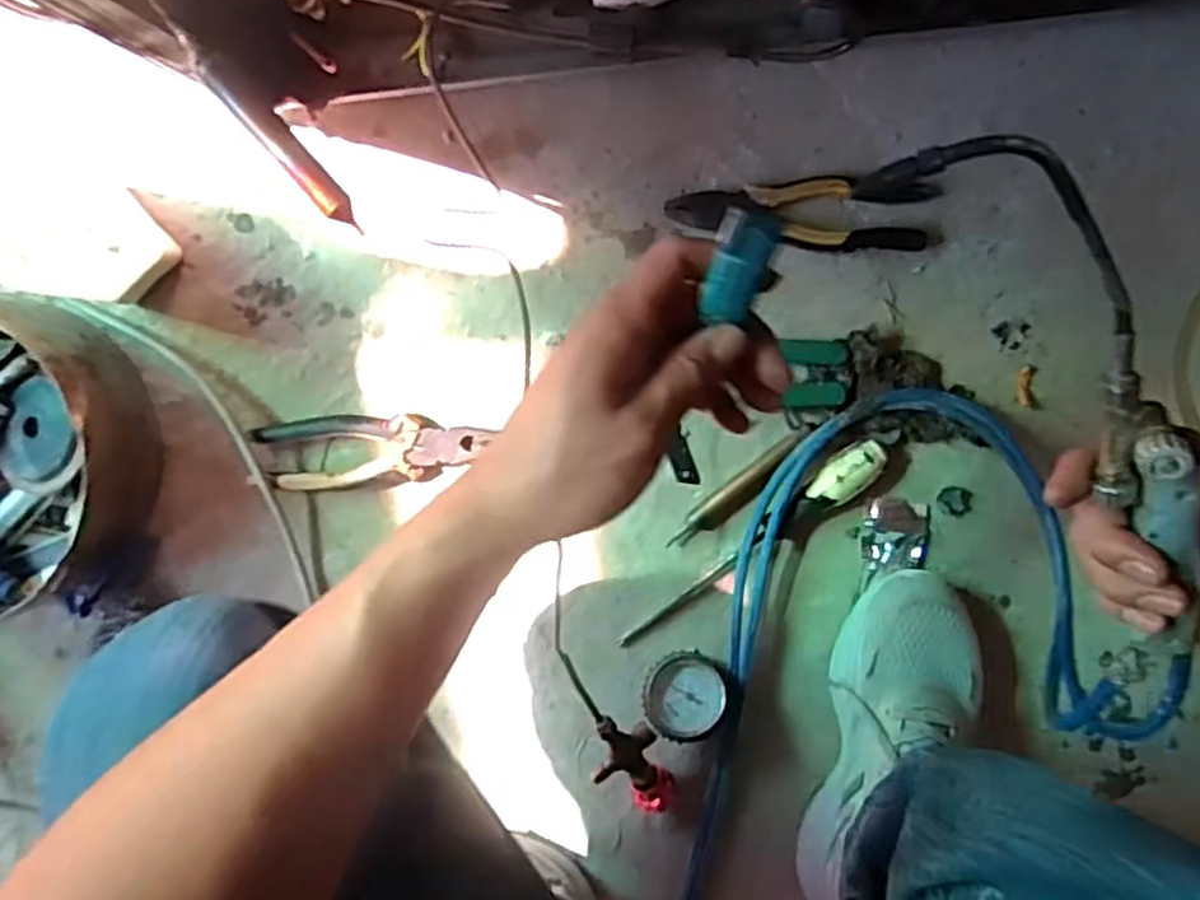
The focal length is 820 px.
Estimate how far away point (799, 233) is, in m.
0.61
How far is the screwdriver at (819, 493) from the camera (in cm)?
64.3
